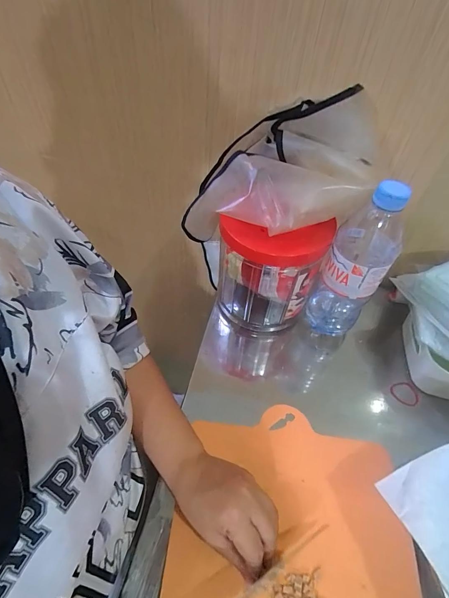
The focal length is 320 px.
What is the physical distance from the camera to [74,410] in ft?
0.708

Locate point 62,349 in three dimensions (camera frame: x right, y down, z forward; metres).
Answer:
(-0.114, 0.035, 0.217)

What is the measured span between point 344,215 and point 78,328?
297mm

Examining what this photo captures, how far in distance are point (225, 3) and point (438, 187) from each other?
359mm

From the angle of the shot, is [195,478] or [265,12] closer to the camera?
[195,478]

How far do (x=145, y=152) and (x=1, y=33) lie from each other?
22.5 centimetres

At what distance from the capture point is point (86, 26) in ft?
1.252

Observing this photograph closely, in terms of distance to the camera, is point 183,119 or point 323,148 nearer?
point 323,148

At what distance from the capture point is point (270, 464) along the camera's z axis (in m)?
0.371

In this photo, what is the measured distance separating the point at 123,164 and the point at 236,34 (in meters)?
0.239

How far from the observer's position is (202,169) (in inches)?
18.90

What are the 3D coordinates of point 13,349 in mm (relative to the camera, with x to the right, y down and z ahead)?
(-129, 31, 187)

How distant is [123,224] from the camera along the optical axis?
24.02 inches

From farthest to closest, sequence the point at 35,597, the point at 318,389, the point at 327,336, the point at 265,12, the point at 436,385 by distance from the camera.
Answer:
the point at 318,389 → the point at 327,336 → the point at 436,385 → the point at 265,12 → the point at 35,597

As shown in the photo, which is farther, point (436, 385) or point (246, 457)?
point (436, 385)

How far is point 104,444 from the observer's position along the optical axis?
0.780 feet

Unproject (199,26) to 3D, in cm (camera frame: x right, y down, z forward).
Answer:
(-3.1, -32.4, 37.0)

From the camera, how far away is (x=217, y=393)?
633mm

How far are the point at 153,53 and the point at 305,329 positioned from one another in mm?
431

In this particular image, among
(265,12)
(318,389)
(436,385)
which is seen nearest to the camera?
(265,12)

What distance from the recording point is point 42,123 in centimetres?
47.8

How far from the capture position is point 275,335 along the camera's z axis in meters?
0.494

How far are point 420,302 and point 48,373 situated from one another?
1.443ft
